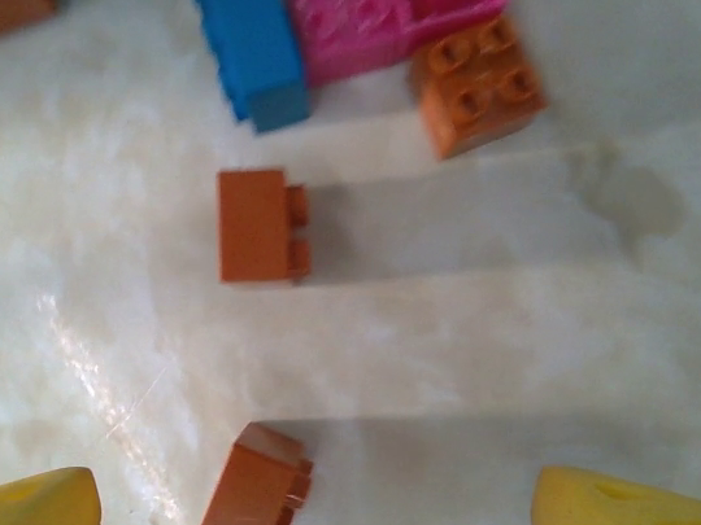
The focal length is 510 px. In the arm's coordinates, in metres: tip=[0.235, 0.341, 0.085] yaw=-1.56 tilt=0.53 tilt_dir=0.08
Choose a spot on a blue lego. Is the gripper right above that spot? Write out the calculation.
Blue lego: pixel (245, 26)
Where the gripper would land: (325, 425)
Error right in the image ≈ -0.021 m
Error up in the image ≈ 0.116 m
Image right, in the arm's axes = (cos(yaw), sin(yaw)) = (cos(-1.56), sin(-1.56)) = (0.011, -1.000)
Image up, in the arm's axes = (-sin(yaw), cos(yaw)) = (1.000, 0.011)
Move = error right × image right + error up × image up = -0.021 × (0.011, -1.000) + 0.116 × (1.000, 0.011) = (0.116, 0.022) m
Goal = tip + move = (0.235, 0.341) + (0.116, 0.022) = (0.351, 0.363) m
Length of the move = √(0.116² + 0.022²) = 0.118 m
Lined up (within 0.02 m)? 0.118 ≥ 0.02, so no
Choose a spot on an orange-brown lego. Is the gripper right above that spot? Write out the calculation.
Orange-brown lego: pixel (474, 75)
Where the gripper would land: (325, 425)
Error right in the image ≈ 0.046 m
Error up in the image ≈ 0.107 m
Image right, in the arm's axes = (cos(yaw), sin(yaw)) = (cos(-1.56), sin(-1.56)) = (0.011, -1.000)
Image up, in the arm's axes = (-sin(yaw), cos(yaw)) = (1.000, 0.011)
Move = error right × image right + error up × image up = 0.046 × (0.011, -1.000) + 0.107 × (1.000, 0.011) = (0.108, -0.045) m
Goal = tip + move = (0.235, 0.341) + (0.108, -0.045) = (0.343, 0.296) m
Length of the move = √(0.108² + (-0.045)²) = 0.117 m
Lined up (within 0.02 m)? 0.117 ≥ 0.02, so no
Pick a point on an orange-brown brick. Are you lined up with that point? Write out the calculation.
Orange-brown brick: pixel (260, 210)
Where the gripper would land: (325, 425)
Error right in the image ≈ -0.016 m
Error up in the image ≈ 0.064 m
Image right, in the arm's axes = (cos(yaw), sin(yaw)) = (cos(-1.56), sin(-1.56)) = (0.011, -1.000)
Image up, in the arm's axes = (-sin(yaw), cos(yaw)) = (1.000, 0.011)
Move = error right × image right + error up × image up = -0.016 × (0.011, -1.000) + 0.064 × (1.000, 0.011) = (0.064, 0.017) m
Goal = tip + move = (0.235, 0.341) + (0.064, 0.017) = (0.299, 0.358) m
Length of the move = √(0.064² + 0.017²) = 0.066 m
Lined up (within 0.02 m)? 0.066 ≥ 0.02, so no
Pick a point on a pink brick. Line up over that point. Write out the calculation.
Pink brick: pixel (356, 29)
Where the gripper would land: (325, 425)
Error right in the image ≈ 0.011 m
Error up in the image ≈ 0.122 m
Image right, in the arm's axes = (cos(yaw), sin(yaw)) = (cos(-1.56), sin(-1.56)) = (0.011, -1.000)
Image up, in the arm's axes = (-sin(yaw), cos(yaw)) = (1.000, 0.011)
Move = error right × image right + error up × image up = 0.011 × (0.011, -1.000) + 0.122 × (1.000, 0.011) = (0.122, -0.010) m
Goal = tip + move = (0.235, 0.341) + (0.122, -0.010) = (0.357, 0.331) m
Length of the move = √(0.122² + (-0.010)²) = 0.122 m
Lined up to begin with (within 0.02 m)? 0.122 ≥ 0.02, so no
